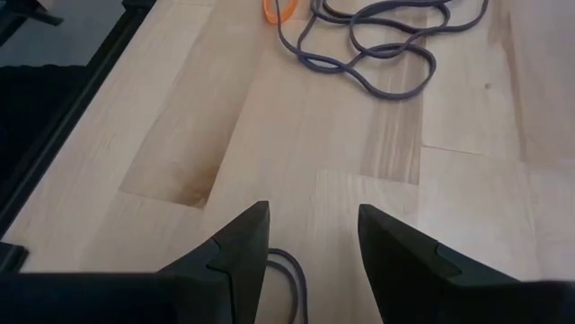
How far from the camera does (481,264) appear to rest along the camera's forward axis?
2.52 inches

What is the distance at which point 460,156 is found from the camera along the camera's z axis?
135 mm

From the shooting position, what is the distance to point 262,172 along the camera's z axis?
5.47 inches

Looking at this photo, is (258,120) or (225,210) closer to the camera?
(225,210)

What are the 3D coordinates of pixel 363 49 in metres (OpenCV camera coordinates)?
(0.042, -0.064, 0.163)

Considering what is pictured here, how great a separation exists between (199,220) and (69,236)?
0.198 ft

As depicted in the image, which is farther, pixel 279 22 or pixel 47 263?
pixel 279 22

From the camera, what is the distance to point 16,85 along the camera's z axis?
178mm

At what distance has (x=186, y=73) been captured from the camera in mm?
171

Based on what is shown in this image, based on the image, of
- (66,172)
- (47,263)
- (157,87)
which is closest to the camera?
(47,263)

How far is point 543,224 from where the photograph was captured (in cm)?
11.9

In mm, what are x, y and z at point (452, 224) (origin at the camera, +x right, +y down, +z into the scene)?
(69, 26, 121)

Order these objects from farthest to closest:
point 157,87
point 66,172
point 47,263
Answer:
point 157,87 > point 66,172 > point 47,263

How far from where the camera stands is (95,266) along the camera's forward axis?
12.5cm

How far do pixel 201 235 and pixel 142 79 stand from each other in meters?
0.104

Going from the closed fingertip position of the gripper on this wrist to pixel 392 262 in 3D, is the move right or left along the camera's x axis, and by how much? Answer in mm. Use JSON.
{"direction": "right", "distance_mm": 17}

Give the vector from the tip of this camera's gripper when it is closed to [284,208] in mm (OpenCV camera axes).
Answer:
(-12, 2, 21)

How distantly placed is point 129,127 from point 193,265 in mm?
124

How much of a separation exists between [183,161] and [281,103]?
5.9 cm

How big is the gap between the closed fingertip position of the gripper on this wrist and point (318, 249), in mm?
21

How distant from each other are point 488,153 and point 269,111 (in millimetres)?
107

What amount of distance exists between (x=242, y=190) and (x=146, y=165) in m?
0.052

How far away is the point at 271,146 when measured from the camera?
0.475ft

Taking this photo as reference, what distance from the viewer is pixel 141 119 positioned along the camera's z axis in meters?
0.159

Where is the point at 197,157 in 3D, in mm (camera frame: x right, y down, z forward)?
(-46, -3, 145)

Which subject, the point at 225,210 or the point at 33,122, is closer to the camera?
the point at 225,210

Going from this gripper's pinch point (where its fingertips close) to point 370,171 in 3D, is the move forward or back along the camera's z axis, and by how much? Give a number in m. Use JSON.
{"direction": "forward", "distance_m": 0.026}
